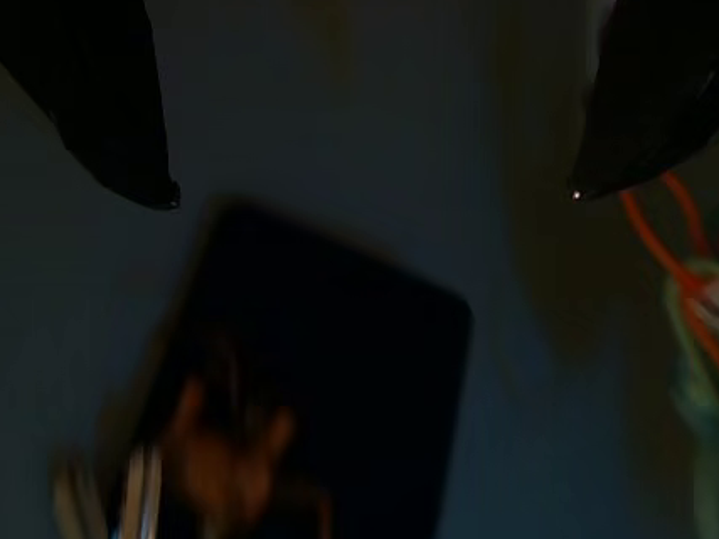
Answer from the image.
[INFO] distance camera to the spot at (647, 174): 0.10 meters
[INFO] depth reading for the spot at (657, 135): 0.09 meters
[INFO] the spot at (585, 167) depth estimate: 0.11 meters
